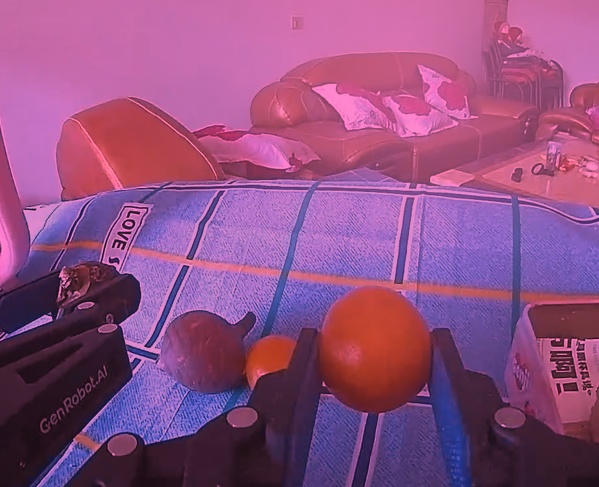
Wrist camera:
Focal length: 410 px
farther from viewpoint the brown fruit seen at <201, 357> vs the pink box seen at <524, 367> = The brown fruit
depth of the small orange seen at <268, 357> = 8.0 in
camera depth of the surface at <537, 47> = 128.0 in
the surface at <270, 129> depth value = 89.9 in
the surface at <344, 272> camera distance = 10.7 in
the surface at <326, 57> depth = 103.5 in
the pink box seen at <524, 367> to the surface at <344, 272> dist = 5.4 in
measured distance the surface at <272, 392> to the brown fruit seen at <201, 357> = 4.6 in
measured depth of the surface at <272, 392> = 3.5 in
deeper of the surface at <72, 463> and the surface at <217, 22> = The surface at <217, 22>
